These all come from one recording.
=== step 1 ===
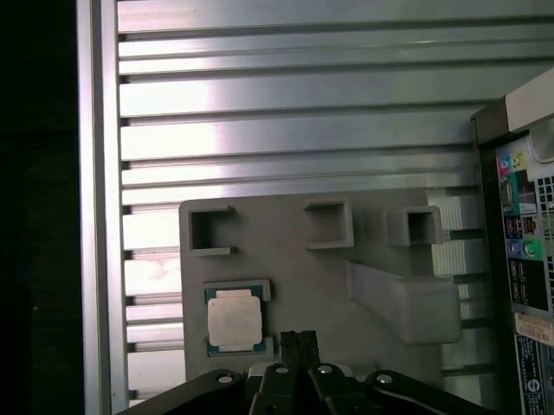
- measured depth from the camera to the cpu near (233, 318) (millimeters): 276
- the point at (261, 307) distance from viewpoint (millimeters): 282
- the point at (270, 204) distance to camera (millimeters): 298
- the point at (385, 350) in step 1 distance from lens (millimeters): 293
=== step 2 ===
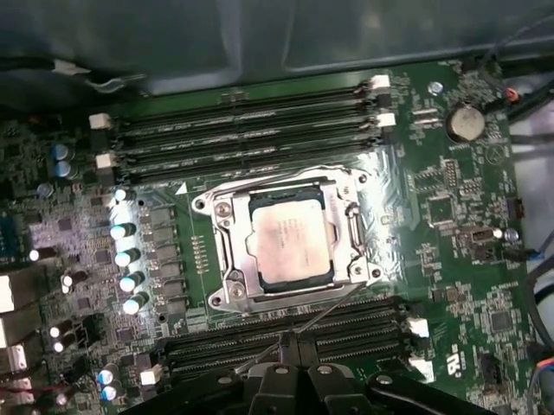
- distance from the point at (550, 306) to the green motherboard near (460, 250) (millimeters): 83
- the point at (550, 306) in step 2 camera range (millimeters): 226
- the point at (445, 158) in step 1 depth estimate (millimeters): 311
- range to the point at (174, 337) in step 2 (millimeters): 195
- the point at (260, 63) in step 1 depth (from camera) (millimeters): 313
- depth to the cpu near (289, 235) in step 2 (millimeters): 192
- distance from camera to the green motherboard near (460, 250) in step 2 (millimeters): 208
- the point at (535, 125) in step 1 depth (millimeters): 240
